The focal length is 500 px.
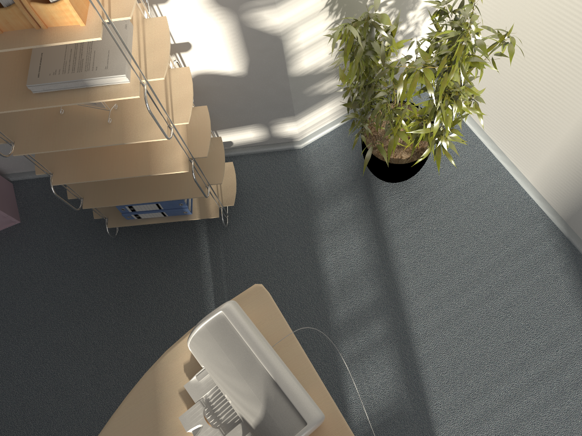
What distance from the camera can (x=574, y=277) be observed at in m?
2.26

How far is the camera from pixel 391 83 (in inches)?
77.7

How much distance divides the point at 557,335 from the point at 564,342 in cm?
4

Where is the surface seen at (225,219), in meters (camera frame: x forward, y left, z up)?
(2.54, 0.33, -0.01)

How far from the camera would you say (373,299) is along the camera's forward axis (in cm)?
232

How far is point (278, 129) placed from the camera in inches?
98.4

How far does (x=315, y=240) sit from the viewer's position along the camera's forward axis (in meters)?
2.45

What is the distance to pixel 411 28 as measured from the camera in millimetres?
2316

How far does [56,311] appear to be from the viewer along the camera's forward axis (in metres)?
2.45

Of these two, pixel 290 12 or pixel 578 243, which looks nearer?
pixel 290 12

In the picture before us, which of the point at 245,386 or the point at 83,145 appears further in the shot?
the point at 83,145

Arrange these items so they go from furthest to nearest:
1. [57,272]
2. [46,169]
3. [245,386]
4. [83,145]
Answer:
[57,272] → [46,169] → [83,145] → [245,386]

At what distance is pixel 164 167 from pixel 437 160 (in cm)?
107

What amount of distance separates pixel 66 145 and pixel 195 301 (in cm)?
98

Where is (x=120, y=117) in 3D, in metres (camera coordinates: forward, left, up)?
(1.75, 0.59, 0.35)

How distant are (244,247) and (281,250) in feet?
0.60

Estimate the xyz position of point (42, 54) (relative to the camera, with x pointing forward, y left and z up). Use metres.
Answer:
(1.52, 0.75, 0.49)

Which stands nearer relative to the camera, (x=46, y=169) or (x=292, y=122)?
(x=46, y=169)

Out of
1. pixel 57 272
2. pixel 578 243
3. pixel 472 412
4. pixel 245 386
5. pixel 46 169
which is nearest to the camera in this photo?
pixel 245 386

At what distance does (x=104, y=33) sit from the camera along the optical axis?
153 centimetres

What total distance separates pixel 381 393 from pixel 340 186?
1.00m

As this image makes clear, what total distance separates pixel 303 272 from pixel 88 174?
104 cm

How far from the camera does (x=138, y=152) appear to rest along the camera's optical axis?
1.99m
